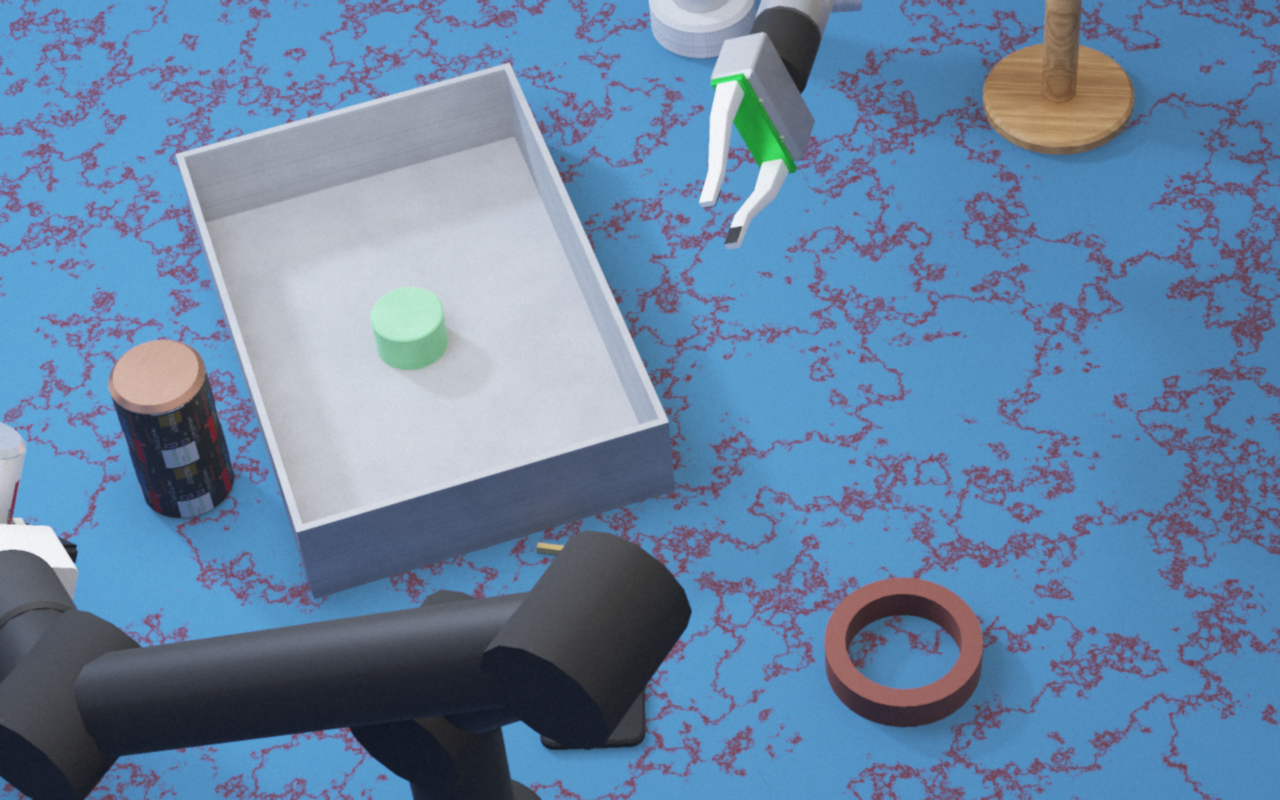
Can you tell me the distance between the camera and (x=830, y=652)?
190.0cm

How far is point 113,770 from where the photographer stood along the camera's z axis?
1.907m

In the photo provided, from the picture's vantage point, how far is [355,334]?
2137mm

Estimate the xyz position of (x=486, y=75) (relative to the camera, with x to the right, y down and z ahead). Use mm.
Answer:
(-116, -245, 2203)

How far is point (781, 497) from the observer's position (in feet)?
6.614

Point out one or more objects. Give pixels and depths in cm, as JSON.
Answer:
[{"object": "cylinder", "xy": [409, 328], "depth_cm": 209.2}]

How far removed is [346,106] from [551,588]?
0.855 m

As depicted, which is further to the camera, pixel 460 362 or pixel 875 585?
pixel 460 362

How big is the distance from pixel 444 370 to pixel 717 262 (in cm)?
22.1

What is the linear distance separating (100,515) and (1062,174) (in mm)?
756

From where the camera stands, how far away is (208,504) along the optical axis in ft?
6.665

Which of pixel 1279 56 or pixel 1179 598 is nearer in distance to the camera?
pixel 1179 598

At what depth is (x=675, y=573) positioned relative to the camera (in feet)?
6.495

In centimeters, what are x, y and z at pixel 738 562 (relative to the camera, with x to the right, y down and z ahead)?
(6.7, 11.0, 198.2)

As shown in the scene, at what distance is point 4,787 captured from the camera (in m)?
1.904

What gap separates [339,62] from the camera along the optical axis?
91.80 inches

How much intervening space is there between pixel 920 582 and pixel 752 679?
12.9 cm

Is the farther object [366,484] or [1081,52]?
[1081,52]
